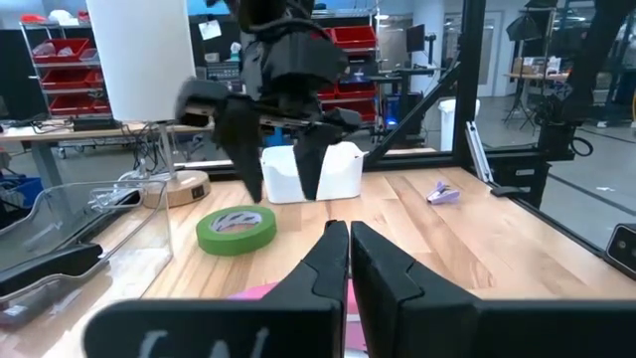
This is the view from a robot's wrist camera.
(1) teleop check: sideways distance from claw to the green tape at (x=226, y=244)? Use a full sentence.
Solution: Taken left-right from the claw, the green tape at (x=226, y=244) is located 14.3 cm to the left.
